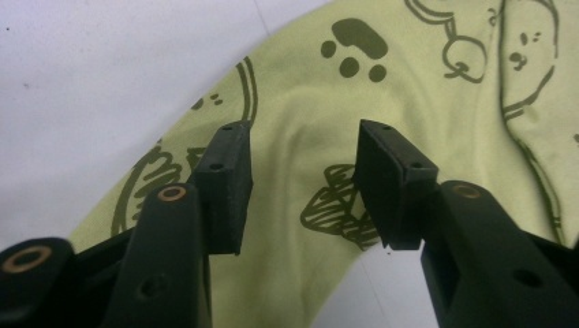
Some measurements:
lens-to-surface at (258,275) distance - 0.111 metres
the surface at (309,63) camera range - 0.118 metres
lens-to-surface at (81,92) distance - 0.114 metres
Euclidean the surface at (258,275)–the surface at (489,172) - 0.103 metres
d(the surface at (290,235), the surface at (81,92)) - 0.099 metres
